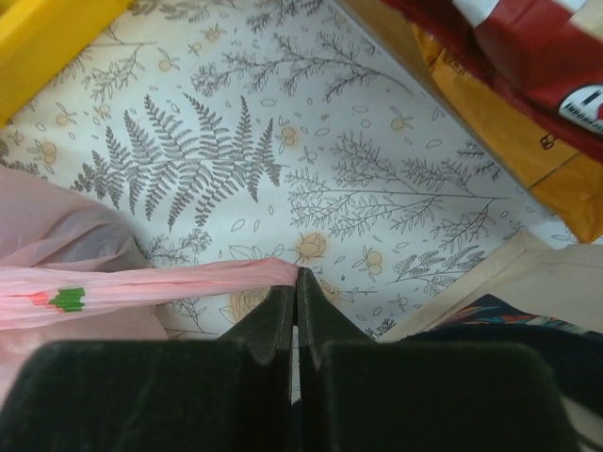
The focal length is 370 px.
Input: Say the depth of the spot at (418,217).
Output: Around 26.3 centimetres.
Input: Say the depth of the spot at (169,153).
Output: Around 27.2 centimetres.
Input: Say the depth of the spot at (275,234).
Output: Around 26.7 centimetres.
